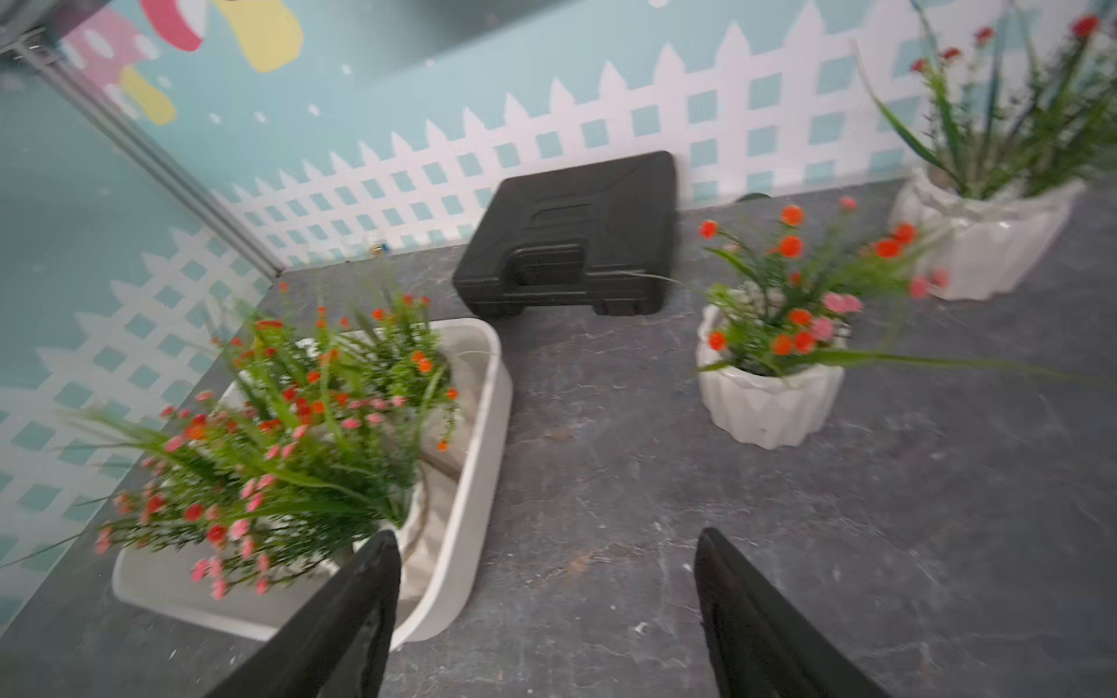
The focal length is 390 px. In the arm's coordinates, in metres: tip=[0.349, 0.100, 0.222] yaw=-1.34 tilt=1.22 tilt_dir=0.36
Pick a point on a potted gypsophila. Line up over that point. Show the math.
Potted gypsophila: pixel (1010, 158)
Going straight down, the gripper lands at: (666, 659)
Error right in the picture ≈ 0.279 m
Error up in the picture ≈ 0.229 m
Picture right, in the arm's axes = (cos(yaw), sin(yaw)) = (cos(-1.34), sin(-1.34)) = (0.229, -0.973)
Picture up, in the arm's axes = (-sin(yaw), cos(yaw)) = (0.973, 0.229)
Move = error right * picture right + error up * picture up = 0.279 * (0.229, -0.973) + 0.229 * (0.973, 0.229) = (0.287, -0.219) m
Goal = tip + move = (0.349, 0.100) + (0.287, -0.219) = (0.636, -0.119) m
Distance to move = sqrt(0.287^2 + (-0.219)^2) = 0.361 m
Already lined up (within 0.02 m)? 0.361 >= 0.02, so no
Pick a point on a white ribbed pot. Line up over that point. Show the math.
White ribbed pot: pixel (998, 234)
Going straight down, the gripper lands at: (666, 659)
Error right in the picture ≈ 0.264 m
Error up in the picture ≈ 0.199 m
Picture right, in the arm's axes = (cos(yaw), sin(yaw)) = (cos(-1.34), sin(-1.34)) = (0.229, -0.973)
Picture up, in the arm's axes = (-sin(yaw), cos(yaw)) = (0.973, 0.229)
Move = error right * picture right + error up * picture up = 0.264 * (0.229, -0.973) + 0.199 * (0.973, 0.229) = (0.254, -0.211) m
Goal = tip + move = (0.349, 0.100) + (0.254, -0.211) = (0.603, -0.111) m
Distance to move = sqrt(0.254^2 + (-0.211)^2) = 0.330 m
Already lined up (within 0.02 m)? 0.330 >= 0.02, so no
